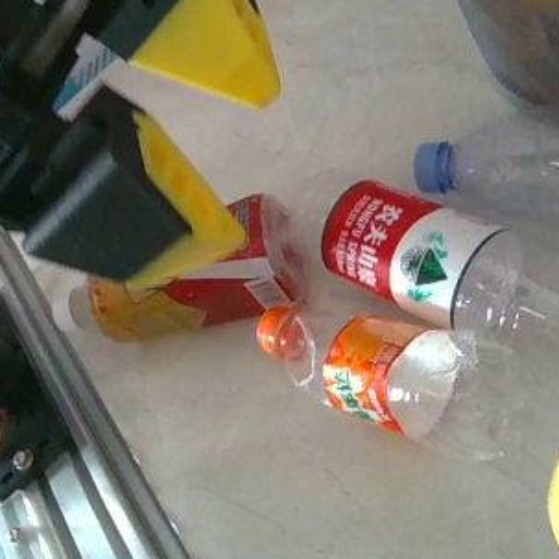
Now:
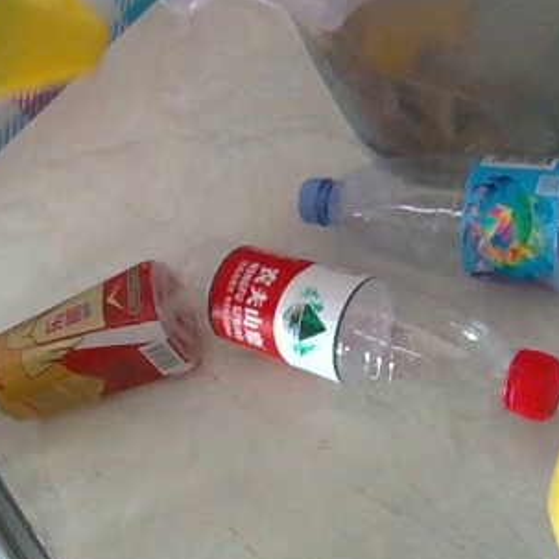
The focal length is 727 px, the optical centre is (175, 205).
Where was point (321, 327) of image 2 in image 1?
[442, 275]
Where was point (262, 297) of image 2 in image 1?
[382, 236]
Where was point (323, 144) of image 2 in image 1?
[451, 79]
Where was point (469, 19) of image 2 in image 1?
out of view
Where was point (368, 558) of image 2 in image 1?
[472, 517]
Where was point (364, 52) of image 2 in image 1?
out of view
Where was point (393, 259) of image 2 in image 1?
[524, 209]
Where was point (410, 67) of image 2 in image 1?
out of view
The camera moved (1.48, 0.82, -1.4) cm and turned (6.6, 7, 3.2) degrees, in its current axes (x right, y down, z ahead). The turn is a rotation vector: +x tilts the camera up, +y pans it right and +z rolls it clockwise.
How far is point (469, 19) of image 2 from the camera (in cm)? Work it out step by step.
Match in image 1: out of view, so can't triangulate
Depth ≈ 36.4 cm
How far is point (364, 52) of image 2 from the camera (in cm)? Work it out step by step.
Match in image 1: out of view, so can't triangulate
Depth ≈ 41.4 cm
